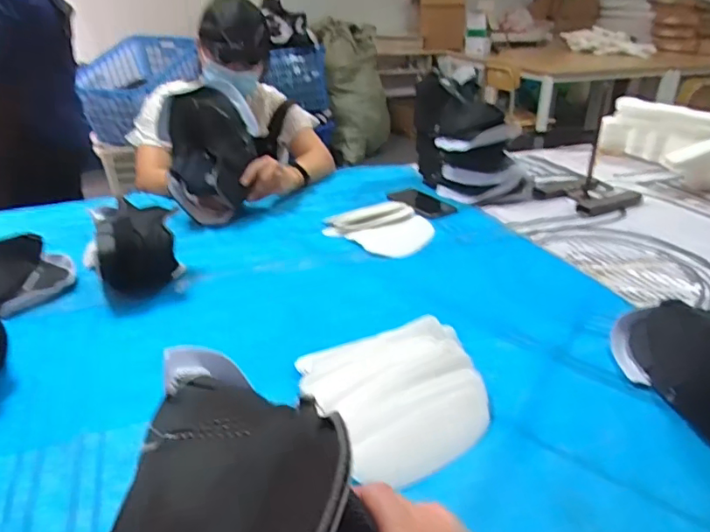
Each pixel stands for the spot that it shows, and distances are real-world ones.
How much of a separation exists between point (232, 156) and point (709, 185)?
3.159 ft

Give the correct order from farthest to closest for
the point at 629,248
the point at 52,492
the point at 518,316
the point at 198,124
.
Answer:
the point at 198,124
the point at 629,248
the point at 518,316
the point at 52,492

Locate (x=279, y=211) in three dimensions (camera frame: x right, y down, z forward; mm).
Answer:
(-155, -112, 1103)

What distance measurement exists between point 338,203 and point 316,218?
93mm

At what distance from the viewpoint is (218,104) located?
1039 millimetres

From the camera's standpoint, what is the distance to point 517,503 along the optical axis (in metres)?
0.48

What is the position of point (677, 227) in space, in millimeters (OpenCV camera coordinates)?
(578, -70, 967)

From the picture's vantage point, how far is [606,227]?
989mm

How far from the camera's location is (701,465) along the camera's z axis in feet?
1.68

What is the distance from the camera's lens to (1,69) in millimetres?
1251

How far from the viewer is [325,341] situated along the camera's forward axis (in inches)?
26.89

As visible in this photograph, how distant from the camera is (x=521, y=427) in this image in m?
0.57

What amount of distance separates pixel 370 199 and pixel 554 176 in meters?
0.44

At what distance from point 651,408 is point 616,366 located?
0.07 m

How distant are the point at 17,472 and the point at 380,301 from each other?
0.46 meters

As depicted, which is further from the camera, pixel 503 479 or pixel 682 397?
pixel 682 397

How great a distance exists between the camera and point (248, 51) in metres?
1.19

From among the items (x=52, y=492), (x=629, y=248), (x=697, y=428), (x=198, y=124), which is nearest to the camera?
(x=52, y=492)

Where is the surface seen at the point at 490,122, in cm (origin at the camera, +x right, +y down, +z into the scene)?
(26.9, -28.5, 107.5)

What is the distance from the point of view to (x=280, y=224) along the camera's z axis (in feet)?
3.42

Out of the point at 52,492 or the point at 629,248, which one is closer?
the point at 52,492

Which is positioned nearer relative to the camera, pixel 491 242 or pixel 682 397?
pixel 682 397

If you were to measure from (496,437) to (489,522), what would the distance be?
9.5 centimetres
